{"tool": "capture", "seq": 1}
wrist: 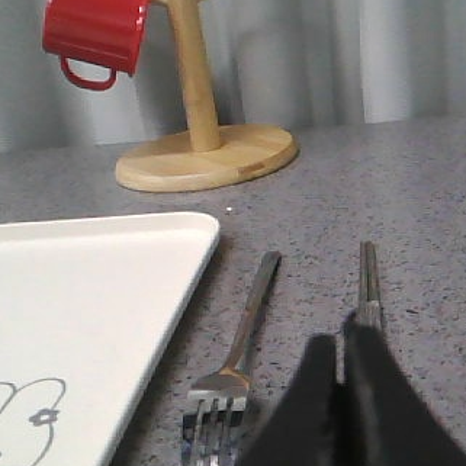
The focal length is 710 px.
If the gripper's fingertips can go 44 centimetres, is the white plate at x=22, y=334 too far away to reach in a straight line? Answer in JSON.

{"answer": false}

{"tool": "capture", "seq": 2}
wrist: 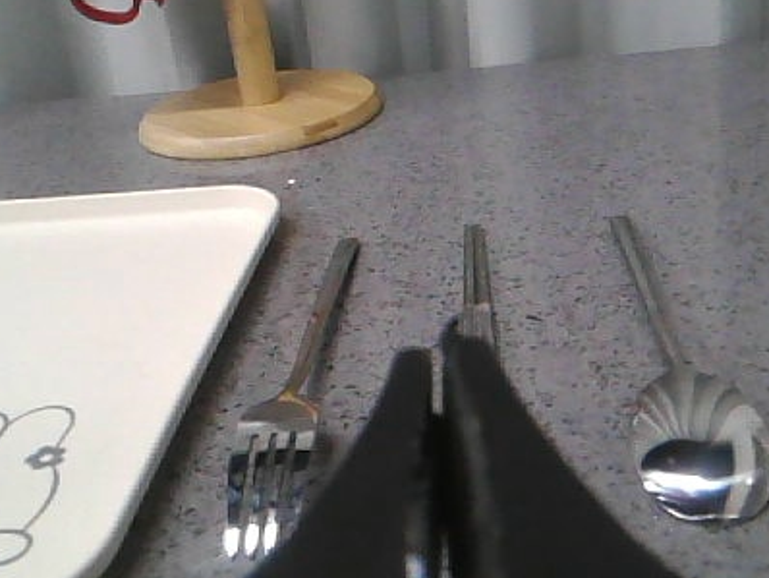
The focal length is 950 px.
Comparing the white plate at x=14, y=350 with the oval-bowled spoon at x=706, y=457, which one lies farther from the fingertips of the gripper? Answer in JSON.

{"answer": "white plate"}

